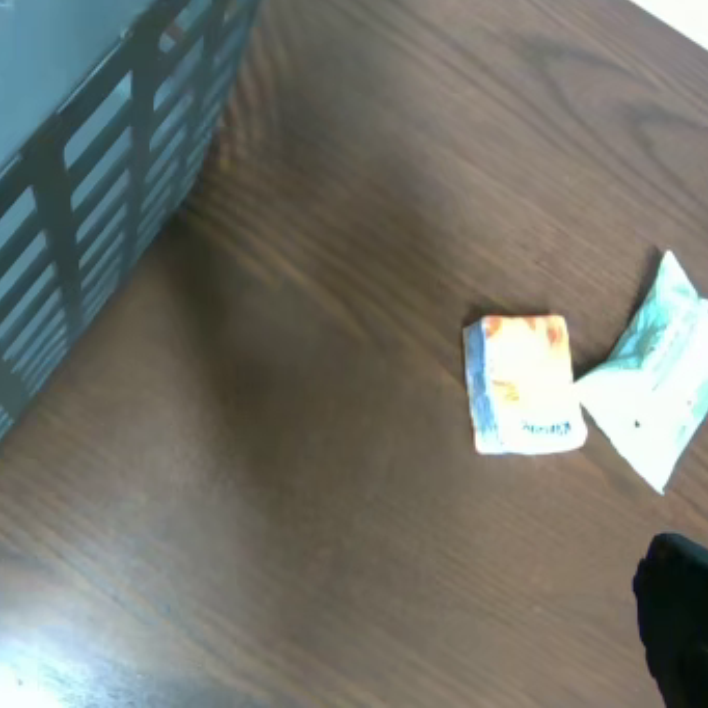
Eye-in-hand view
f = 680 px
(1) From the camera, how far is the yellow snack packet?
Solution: 14.6 inches
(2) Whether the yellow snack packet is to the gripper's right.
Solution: yes
